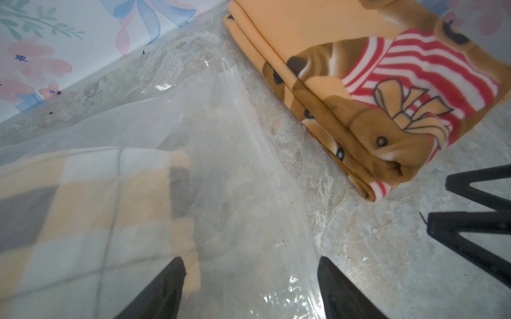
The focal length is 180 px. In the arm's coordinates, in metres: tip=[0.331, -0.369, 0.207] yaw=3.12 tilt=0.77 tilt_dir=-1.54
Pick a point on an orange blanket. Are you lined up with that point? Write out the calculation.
Orange blanket: at (387, 83)
Going straight down, the gripper lands at: (257, 235)
Gap right in the picture ≈ 0.208 m
Gap up in the picture ≈ 0.216 m
Picture right, in the arm's axes = (cos(yaw), sin(yaw)) = (cos(3.12), sin(3.12)) = (-1.000, 0.022)
Picture up, in the arm's axes = (-sin(yaw), cos(yaw)) = (-0.022, -1.000)
Move = gap right × picture right + gap up × picture up = 0.208 × (-1.000, 0.022) + 0.216 × (-0.022, -1.000) = (-0.213, -0.211) m
Target = tip + move = (0.331, -0.369) + (-0.213, -0.211) = (0.118, -0.580) m
Length of the move = √((-0.213)² + (-0.211)²) = 0.300 m
Lined up (within 0.02 m)? 0.300 ≥ 0.02, so no
